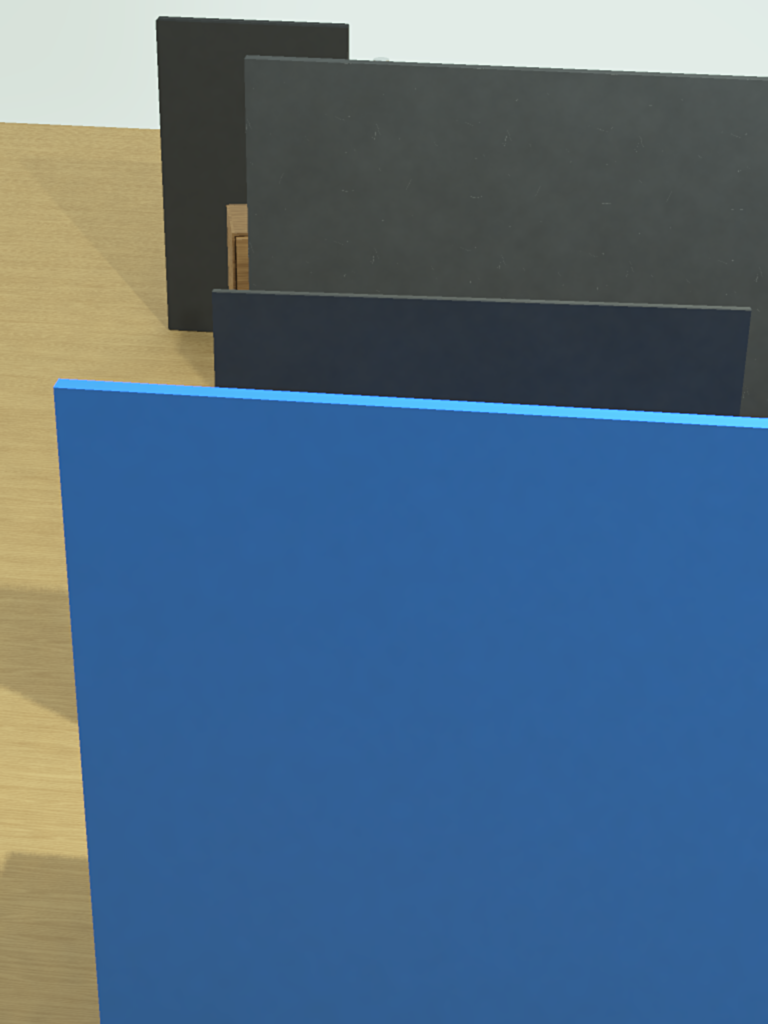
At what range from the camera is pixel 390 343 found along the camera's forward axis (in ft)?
6.88

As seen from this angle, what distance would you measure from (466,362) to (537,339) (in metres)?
0.08

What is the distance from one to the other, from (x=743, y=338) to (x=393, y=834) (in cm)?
66.9

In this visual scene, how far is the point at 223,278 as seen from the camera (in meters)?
5.04

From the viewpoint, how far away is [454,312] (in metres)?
2.08

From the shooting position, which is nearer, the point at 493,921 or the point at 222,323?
the point at 493,921

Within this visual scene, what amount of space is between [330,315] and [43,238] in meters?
3.87

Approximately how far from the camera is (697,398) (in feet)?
6.92

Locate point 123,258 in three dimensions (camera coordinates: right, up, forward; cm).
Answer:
(-78.1, 76.0, 562.5)

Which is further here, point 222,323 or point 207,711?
point 222,323

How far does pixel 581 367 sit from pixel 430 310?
18.2 cm

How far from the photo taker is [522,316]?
2074 millimetres

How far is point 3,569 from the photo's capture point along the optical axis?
3957mm

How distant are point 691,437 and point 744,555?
0.427ft

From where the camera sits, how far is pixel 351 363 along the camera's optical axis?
6.929ft

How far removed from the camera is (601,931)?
6.371 feet

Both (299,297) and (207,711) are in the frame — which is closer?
(207,711)

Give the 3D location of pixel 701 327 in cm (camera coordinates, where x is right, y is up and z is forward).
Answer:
(35.0, 20.4, 206.9)

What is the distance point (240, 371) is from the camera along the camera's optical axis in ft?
6.97

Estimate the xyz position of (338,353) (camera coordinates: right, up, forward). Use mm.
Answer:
(-51, 178, 2107)

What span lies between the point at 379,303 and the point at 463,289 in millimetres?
678
